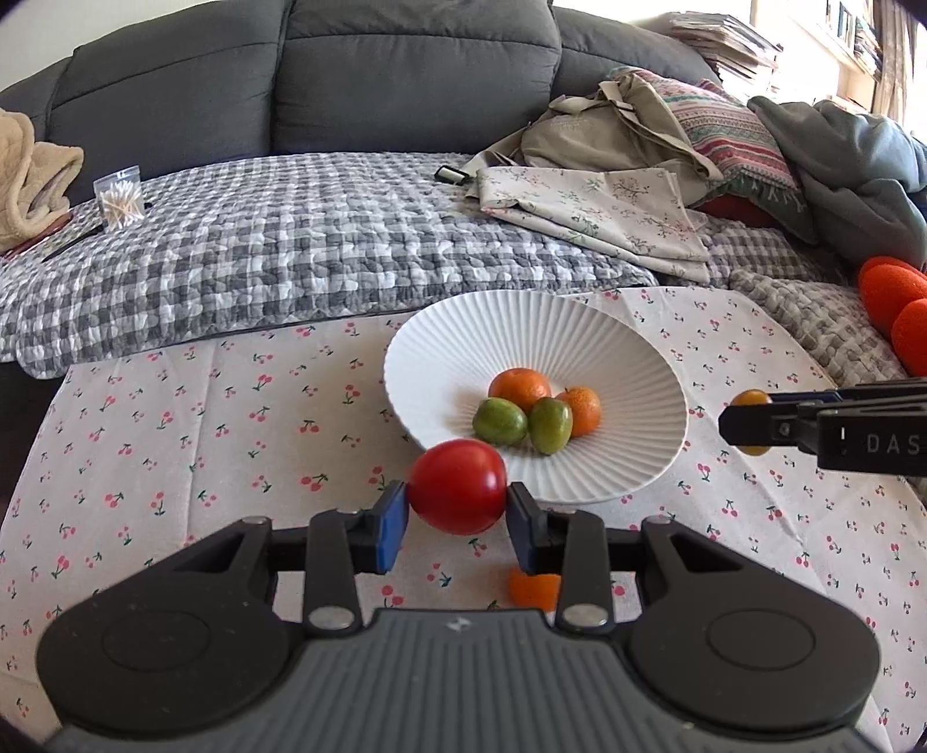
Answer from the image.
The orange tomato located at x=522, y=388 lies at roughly 0.279 m from the camera.
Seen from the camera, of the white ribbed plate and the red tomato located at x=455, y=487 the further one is the white ribbed plate.
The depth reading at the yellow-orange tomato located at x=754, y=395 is 0.163 m.
